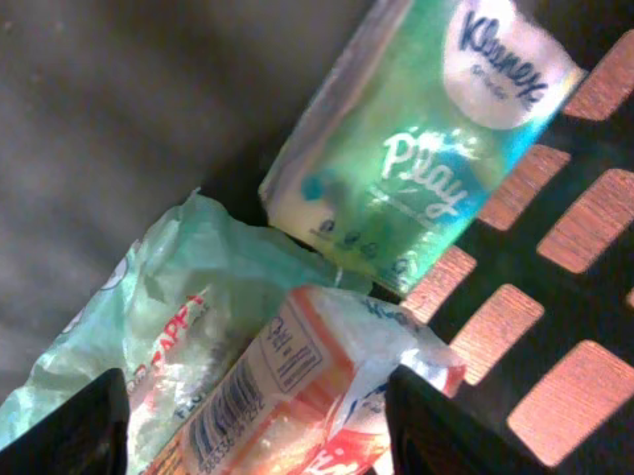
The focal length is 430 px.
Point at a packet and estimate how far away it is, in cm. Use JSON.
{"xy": [453, 79], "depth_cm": 10.2}
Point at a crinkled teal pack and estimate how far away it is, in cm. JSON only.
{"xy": [201, 250], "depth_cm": 11.4}
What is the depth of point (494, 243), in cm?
11.9
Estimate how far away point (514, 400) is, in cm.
10.0
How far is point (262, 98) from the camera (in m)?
0.124
